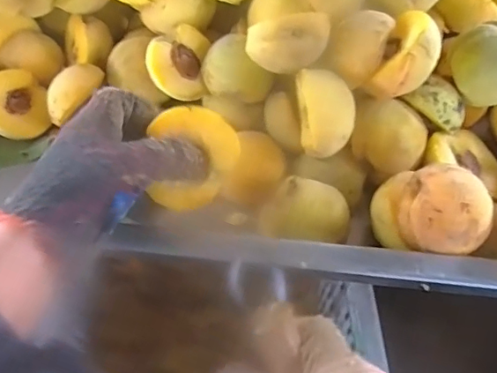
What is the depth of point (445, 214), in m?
0.333
